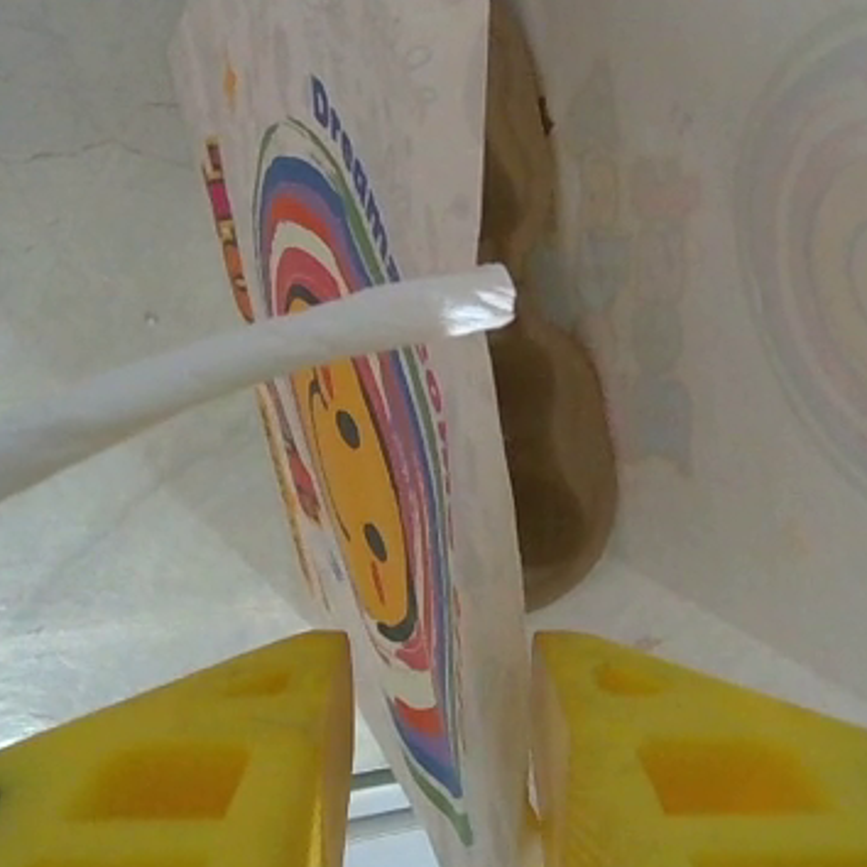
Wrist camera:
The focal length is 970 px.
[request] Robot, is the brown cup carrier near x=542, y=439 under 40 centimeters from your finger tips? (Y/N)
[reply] Y
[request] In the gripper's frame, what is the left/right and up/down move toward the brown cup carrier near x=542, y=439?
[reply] 3.8 centimeters right, 11.8 centimeters down
